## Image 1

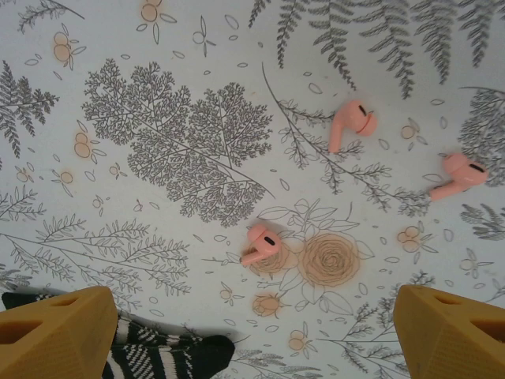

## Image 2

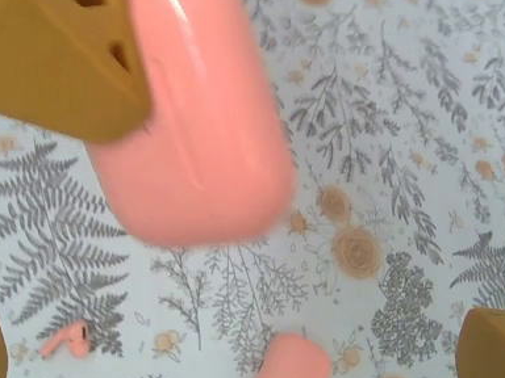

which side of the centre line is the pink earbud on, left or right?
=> Left
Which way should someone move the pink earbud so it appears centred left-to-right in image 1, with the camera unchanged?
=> Left
